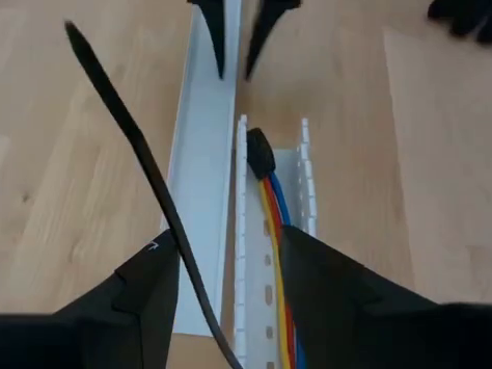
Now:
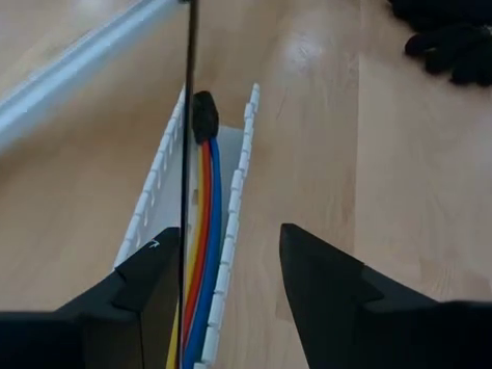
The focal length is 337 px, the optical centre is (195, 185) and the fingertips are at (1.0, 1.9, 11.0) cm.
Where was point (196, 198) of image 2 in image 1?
[268, 229]
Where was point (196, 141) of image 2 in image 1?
[257, 177]
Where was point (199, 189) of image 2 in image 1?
[268, 220]
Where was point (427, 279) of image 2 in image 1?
[476, 265]
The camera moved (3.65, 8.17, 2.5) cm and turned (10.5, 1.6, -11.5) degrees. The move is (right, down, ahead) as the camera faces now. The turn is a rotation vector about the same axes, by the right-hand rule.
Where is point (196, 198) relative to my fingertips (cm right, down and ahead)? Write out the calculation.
Same point in image 1: (268, 229)
Lens distortion: small
Corrected for the turn = (268, 229) rotated by (-10.5, -1.6, 11.5) degrees = (244, 307)
Shift in y = 307 - 198 = 109 px
Pixels from centre = 307 - 185 = 122 px
Depth = (focal length · move down - pixels from centre · move ahead) / shift = (337 · 8.17 - 122 · 2.5) / 109 = (2753.29 - 305) / 109 = 2448.29 / 109 = 22.5 cm
Right of the camera = (x - centre x) · depth / focal length = (196 - 195) · 22.5 / 337 = 0.1 cm
Down from the camera = (y - centre y) · depth / focal length = (198 - 185) · 22.5 / 337 = 0.9 cm
Offset = (right, down, depth) - fingertips = (0.1, 0.9, 22.5) - (1.0, 1.9, 11.0) = (-0.9, -1.0, 11.5) cm
Between the fingers? no
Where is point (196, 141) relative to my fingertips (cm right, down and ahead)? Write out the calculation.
Same point in image 1: (257, 177)
Lens distortion: small
Corrected for the turn = (257, 177) rotated by (-10.5, -1.6, 11.5) degrees = (242, 251)
Shift in y = 251 - 141 = 110 px
Pixels from centre = 251 - 185 = 66 px
Depth = (focal length · move down - pixels from centre · move ahead) / shift = (337 · 8.17 - 66 · 2.5) / 110 = (2753.29 - 165) / 110 = 2588.29 / 110 = 23.5 cm
Right of the camera = (x - centre x) · depth / focal length = (196 - 195) · 23.5 / 337 = 0.1 cm
Down from the camera = (y - centre y) · depth / focal length = (141 - 185) · 23.5 / 337 = -3.1 cm
Offset = (right, down, depth) - fingertips = (0.1, -3.1, 23.5) - (1.0, 1.9, 11.0) = (-0.9, -5.0, 12.5) cm
Between the fingers? no
